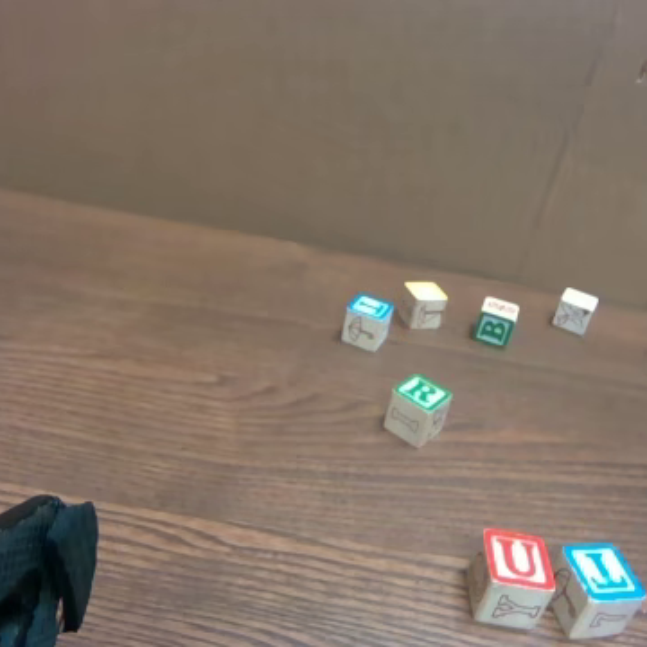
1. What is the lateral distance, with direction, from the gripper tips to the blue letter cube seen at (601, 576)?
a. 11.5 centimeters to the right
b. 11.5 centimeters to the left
a
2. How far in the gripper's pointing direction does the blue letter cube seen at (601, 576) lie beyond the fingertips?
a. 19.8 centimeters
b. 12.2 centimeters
b
